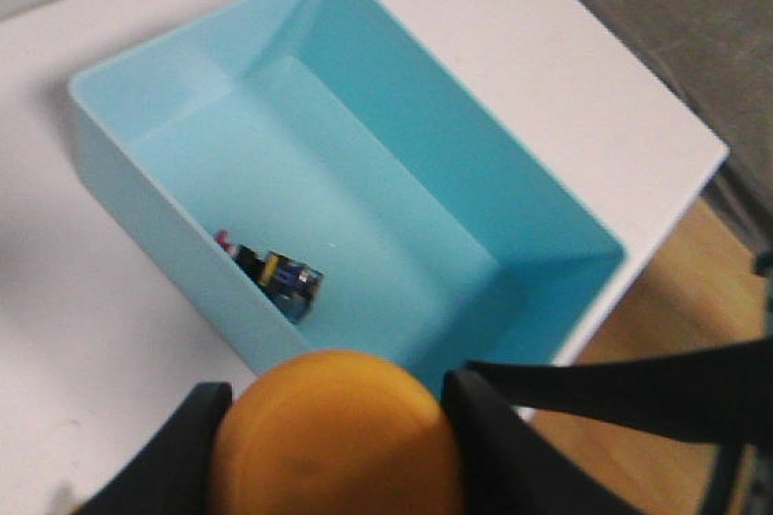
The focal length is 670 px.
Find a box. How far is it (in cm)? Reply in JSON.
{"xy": [289, 120], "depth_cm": 54.2}
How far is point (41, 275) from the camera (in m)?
0.426
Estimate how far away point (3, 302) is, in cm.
41.0
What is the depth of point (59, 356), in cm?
40.9
